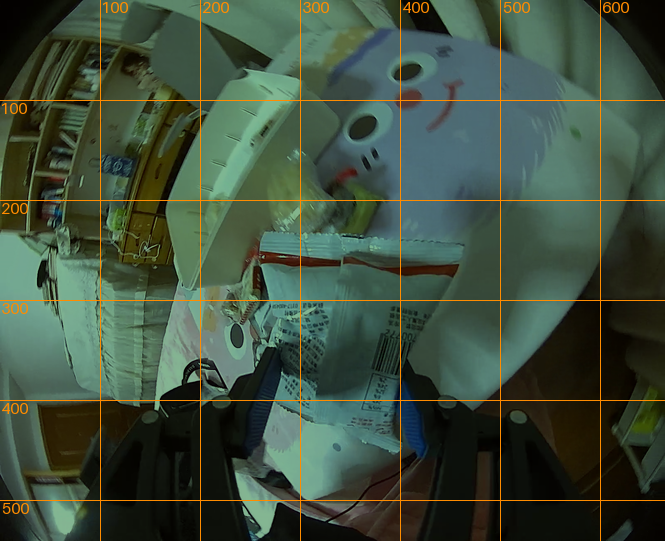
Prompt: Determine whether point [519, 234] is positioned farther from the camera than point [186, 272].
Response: no

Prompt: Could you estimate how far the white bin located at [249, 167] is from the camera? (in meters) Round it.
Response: 0.23 m

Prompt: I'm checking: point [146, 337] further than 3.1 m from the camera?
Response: no

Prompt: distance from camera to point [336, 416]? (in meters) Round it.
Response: 0.11 m

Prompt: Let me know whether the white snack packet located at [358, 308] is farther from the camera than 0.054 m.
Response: yes

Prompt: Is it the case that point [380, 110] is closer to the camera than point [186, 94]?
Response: yes

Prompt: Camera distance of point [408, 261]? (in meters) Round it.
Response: 0.09 m

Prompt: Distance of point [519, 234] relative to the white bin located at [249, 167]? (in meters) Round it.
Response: 0.26 m

